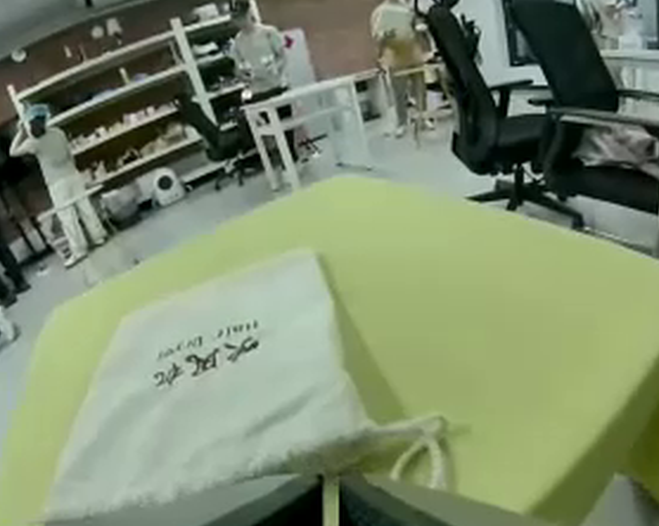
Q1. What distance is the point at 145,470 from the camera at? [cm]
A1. 20.1 centimeters or so.

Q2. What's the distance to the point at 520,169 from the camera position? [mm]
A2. Around 1584 millimeters.

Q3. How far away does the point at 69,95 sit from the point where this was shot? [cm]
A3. That's 361.6 centimeters.

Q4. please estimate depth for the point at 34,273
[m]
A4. Depth: 3.528 meters.

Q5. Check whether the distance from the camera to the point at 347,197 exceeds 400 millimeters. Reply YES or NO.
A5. YES

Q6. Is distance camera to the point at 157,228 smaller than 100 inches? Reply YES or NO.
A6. NO

